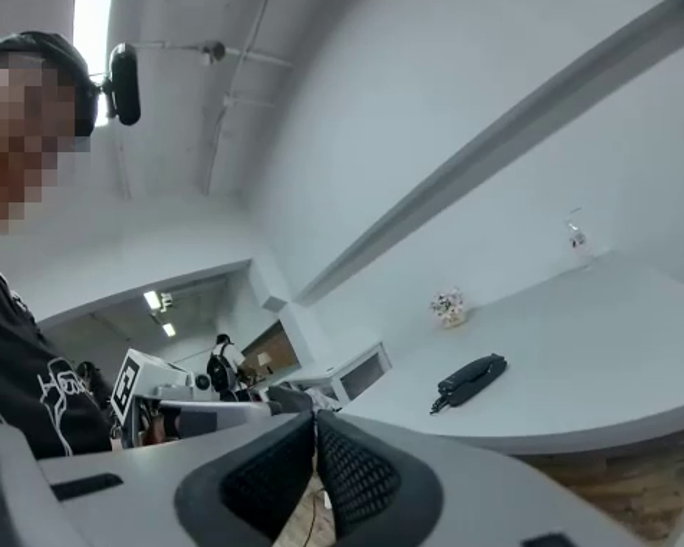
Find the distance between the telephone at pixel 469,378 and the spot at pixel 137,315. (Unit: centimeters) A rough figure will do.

Estimated: 581 centimeters.

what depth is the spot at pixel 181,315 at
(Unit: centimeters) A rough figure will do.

Its depth is about 448 centimeters.

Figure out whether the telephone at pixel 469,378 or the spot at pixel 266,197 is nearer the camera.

The telephone at pixel 469,378 is nearer the lens.

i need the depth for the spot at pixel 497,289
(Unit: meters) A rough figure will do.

Estimated at 1.04 meters.

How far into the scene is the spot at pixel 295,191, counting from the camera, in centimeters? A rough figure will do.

Estimated at 180 centimeters.

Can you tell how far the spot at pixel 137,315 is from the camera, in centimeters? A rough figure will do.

358 centimeters, roughly.

